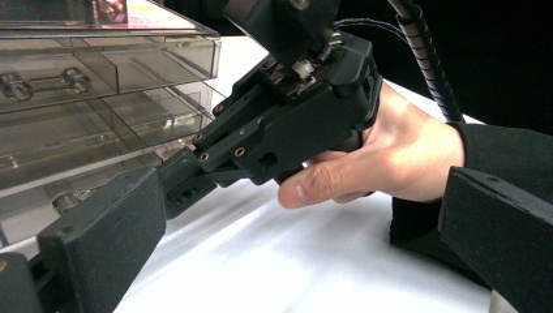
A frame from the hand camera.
- Depth estimate for the point at column 13, row 226, please. Roughly is fine.
- 169 millimeters, roughly.
- Need depth of the point at column 51, row 217 from the camera. Roughly is fine.
- 178 millimeters, roughly.
- What is the depth value of the point at column 438, row 116? Roughly is fine.
- It's 510 millimeters away.
- Compute the depth of the point at column 432, row 273 in camera coordinates. Roughly is fine.
- Roughly 219 millimeters from the viewpoint.
